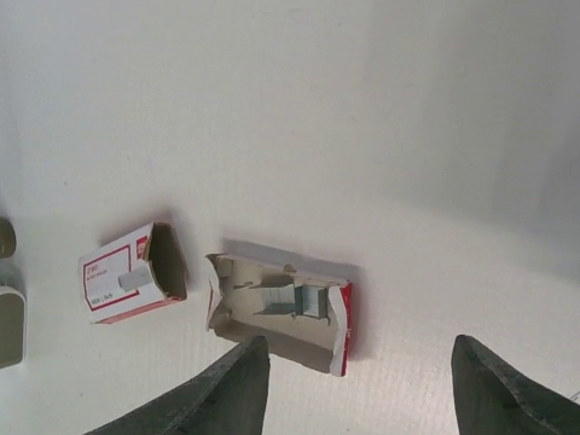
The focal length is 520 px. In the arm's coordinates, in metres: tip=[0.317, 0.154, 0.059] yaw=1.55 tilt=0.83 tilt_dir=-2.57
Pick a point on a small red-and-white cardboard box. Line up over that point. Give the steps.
Small red-and-white cardboard box: at (135, 270)
Spot straight below the gripper: (434, 303)
Error right in the image ≈ -0.150 m
Error up in the image ≈ 0.000 m
Image right, in the arm's axes = (cos(yaw), sin(yaw)) = (cos(1.55), sin(1.55)) = (0.021, 1.000)
Image up, in the arm's axes = (-sin(yaw), cos(yaw)) = (-1.000, 0.021)
Move = error right × image right + error up × image up = -0.150 × (0.021, 1.000) + 0.000 × (-1.000, 0.021) = (-0.003, -0.150) m
Target = tip + move = (0.317, 0.154) + (-0.003, -0.150) = (0.314, 0.004) m
Distance to move = √((-0.003)² + (-0.150)²) = 0.150 m
Lined up to begin with (within 0.02 m)? 0.150 ≥ 0.02, so no
